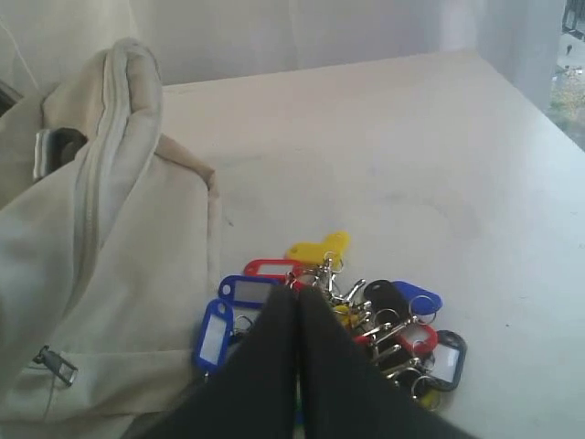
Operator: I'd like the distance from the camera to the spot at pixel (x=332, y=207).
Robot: about 42 centimeters
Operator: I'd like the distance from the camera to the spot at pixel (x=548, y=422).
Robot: about 24 centimeters
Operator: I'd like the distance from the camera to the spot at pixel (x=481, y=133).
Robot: about 49 centimeters
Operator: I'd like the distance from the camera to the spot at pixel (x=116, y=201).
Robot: about 21 centimeters
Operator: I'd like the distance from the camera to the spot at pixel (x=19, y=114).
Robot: about 26 centimeters
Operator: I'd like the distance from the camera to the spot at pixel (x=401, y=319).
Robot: about 29 centimeters
